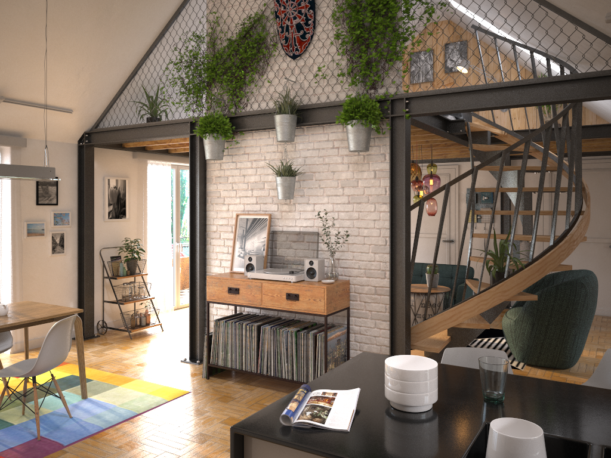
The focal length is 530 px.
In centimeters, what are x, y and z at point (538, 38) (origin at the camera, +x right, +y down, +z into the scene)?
(234, -169, 531)

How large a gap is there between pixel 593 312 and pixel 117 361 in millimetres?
4809

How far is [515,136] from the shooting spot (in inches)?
238

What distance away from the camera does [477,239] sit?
28.6 ft

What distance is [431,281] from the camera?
4.45 m

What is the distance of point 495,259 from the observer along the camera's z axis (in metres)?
4.48

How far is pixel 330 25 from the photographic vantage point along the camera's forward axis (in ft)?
15.6

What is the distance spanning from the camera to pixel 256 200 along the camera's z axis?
17.0ft

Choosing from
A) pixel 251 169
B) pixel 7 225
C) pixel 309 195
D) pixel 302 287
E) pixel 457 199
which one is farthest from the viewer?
pixel 457 199

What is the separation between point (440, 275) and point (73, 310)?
5.01 m

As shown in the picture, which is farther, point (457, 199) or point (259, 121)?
point (457, 199)

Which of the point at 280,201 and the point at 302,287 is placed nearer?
the point at 302,287

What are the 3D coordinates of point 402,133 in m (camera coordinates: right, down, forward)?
(0.80, -0.60, 4.37)

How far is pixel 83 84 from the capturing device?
18.9ft

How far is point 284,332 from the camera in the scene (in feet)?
14.7

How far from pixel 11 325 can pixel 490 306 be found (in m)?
3.65

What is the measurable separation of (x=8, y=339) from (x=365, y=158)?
346 cm

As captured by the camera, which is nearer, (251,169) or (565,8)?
(565,8)

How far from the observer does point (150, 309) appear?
24.1 ft

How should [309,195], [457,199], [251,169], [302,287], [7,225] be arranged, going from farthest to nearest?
1. [457,199]
2. [7,225]
3. [251,169]
4. [309,195]
5. [302,287]

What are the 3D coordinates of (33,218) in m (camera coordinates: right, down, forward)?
(-3.08, 0.14, 5.98)

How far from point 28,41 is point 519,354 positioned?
18.5 ft

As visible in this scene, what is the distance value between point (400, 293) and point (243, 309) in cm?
169
